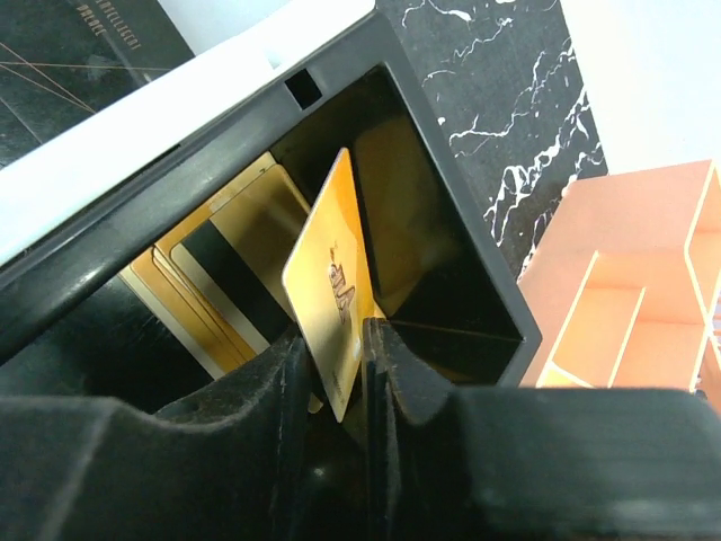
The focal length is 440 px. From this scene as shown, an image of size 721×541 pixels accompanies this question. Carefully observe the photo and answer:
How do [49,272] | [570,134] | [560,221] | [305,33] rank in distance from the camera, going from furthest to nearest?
[570,134]
[560,221]
[305,33]
[49,272]

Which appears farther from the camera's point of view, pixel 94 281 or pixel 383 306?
pixel 383 306

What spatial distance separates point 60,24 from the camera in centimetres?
11.9

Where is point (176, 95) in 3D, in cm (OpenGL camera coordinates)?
(-3.4, 3.3, -8.0)

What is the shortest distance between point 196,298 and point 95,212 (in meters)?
0.082

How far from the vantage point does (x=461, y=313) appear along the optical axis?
16.4cm

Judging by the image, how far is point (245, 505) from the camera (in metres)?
0.066

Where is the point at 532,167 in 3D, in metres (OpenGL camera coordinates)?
(0.116, 0.073, -0.300)

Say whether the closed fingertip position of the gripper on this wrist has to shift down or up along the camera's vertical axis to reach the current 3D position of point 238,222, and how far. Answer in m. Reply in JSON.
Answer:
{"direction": "up", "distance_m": 0.035}

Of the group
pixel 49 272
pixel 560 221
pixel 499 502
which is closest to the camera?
pixel 499 502

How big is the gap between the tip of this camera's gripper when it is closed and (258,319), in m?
0.034

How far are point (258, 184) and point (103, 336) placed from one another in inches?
2.84

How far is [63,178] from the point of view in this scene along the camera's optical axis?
0.227ft

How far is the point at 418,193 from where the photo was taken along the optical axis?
13.6cm

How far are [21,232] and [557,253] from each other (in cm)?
28.6

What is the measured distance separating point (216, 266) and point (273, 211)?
0.030 m

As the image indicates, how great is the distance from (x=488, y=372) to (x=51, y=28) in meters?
0.164

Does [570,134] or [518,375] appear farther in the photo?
[570,134]

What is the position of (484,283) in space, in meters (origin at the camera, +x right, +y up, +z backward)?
(0.041, -0.003, -0.145)

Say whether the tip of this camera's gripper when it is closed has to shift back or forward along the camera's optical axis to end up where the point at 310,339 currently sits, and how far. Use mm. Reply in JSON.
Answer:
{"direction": "back", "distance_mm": 29}

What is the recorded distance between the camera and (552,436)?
0.032 m

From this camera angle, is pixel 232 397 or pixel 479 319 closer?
pixel 232 397

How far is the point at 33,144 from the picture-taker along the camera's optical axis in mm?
116

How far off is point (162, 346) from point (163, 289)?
1.9 cm

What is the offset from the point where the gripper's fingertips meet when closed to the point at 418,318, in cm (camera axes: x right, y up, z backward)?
(3.2, -0.2, -3.7)

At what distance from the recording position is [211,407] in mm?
75

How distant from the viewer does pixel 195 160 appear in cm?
8.1
